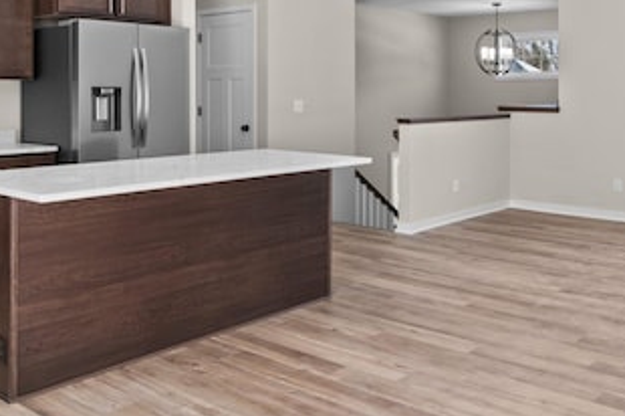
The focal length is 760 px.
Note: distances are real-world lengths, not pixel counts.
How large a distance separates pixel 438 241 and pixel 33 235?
12.0ft

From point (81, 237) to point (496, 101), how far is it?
746 centimetres

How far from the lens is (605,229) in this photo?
6.50m

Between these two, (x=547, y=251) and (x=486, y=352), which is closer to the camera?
(x=486, y=352)

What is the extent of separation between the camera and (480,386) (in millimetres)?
3155

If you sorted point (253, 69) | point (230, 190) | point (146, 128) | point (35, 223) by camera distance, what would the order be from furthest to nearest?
point (253, 69) > point (146, 128) > point (230, 190) > point (35, 223)

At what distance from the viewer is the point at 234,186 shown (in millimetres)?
3788

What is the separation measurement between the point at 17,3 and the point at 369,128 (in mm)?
4838

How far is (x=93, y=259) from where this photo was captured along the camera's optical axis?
3.26m

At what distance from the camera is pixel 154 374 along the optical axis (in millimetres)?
3328

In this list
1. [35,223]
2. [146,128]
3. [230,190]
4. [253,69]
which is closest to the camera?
[35,223]

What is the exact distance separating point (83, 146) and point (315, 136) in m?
2.41

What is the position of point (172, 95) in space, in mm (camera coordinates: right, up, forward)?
(-983, 798, 5366)

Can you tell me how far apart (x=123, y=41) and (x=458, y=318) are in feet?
9.20

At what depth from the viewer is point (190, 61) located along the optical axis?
5.48m

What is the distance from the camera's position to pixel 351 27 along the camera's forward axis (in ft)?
23.2

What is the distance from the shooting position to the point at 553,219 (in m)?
7.04

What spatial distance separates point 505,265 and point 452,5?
4.39 meters

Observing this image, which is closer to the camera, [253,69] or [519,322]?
[519,322]

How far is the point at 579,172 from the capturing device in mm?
7122

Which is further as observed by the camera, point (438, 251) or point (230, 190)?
point (438, 251)

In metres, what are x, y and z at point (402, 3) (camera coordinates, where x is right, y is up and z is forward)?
(1.03, 2.36, 8.47)

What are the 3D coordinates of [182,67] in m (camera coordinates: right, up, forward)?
(-0.93, 1.01, 5.41)
